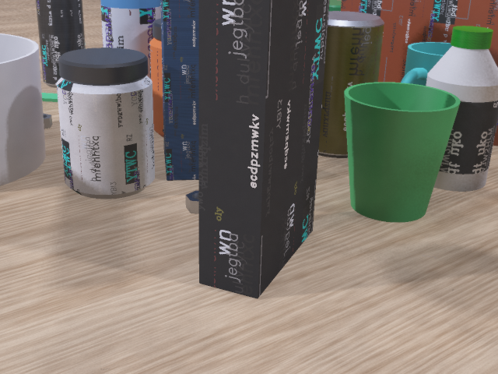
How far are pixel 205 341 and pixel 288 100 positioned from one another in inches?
5.37

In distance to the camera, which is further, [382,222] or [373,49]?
[373,49]

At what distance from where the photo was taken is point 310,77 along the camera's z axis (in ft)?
1.286

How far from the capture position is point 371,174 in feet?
1.524

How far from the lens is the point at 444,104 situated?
0.482 meters

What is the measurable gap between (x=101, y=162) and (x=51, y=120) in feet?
0.677

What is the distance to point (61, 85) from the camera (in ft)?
1.561

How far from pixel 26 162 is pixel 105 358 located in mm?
260

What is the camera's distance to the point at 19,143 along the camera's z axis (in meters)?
0.524

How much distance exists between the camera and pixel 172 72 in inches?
19.79

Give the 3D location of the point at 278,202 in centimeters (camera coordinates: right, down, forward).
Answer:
(1.7, 0.9, 37.8)

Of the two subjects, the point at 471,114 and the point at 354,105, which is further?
the point at 471,114

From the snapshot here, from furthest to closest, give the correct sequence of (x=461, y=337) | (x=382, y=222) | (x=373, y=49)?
(x=373, y=49) → (x=382, y=222) → (x=461, y=337)

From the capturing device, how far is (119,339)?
33.9cm

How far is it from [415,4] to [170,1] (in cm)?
27.5

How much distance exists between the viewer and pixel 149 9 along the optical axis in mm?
636

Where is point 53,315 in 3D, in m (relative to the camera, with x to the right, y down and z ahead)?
(-0.106, 0.070, 0.356)
